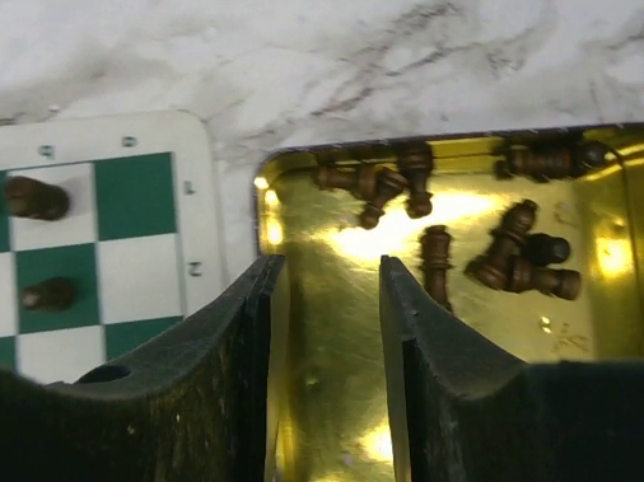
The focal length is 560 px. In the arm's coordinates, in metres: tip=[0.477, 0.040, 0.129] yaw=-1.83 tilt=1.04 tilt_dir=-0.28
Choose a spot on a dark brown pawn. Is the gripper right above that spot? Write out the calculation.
Dark brown pawn: at (40, 201)
Going straight down, the gripper lands at: (333, 276)
Offset right in the picture ≈ -0.120 m
Offset up in the picture ≈ 0.030 m
Picture right, in the arm's axes = (cos(yaw), sin(yaw)) = (cos(-1.83), sin(-1.83)) = (-0.256, -0.967)
Picture up, in the arm's axes = (-sin(yaw), cos(yaw)) = (0.967, -0.256)
Move = offset right * picture right + offset up * picture up = -0.120 * (-0.256, -0.967) + 0.030 * (0.967, -0.256) = (0.060, 0.108) m
Goal = tip + move = (0.477, 0.040) + (0.060, 0.108) = (0.537, 0.148) m
Length of the move = sqrt(0.060^2 + 0.108^2) = 0.124 m
Lined up (within 0.02 m)? 0.124 >= 0.02, so no
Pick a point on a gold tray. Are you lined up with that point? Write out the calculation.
Gold tray: at (620, 210)
Going straight down, the gripper lands at: (333, 276)
Offset right in the picture ≈ 0.136 m
Offset up in the picture ≈ 0.030 m
Picture right, in the arm's axes = (cos(yaw), sin(yaw)) = (cos(-1.83), sin(-1.83)) = (-0.256, -0.967)
Picture up, in the arm's axes = (-sin(yaw), cos(yaw)) = (0.967, -0.256)
Move = offset right * picture right + offset up * picture up = 0.136 * (-0.256, -0.967) + 0.030 * (0.967, -0.256) = (-0.006, -0.139) m
Goal = tip + move = (0.477, 0.040) + (-0.006, -0.139) = (0.471, -0.099) m
Length of the move = sqrt((-0.006)^2 + (-0.139)^2) = 0.139 m
Lined up (within 0.02 m)? 0.139 >= 0.02, so no
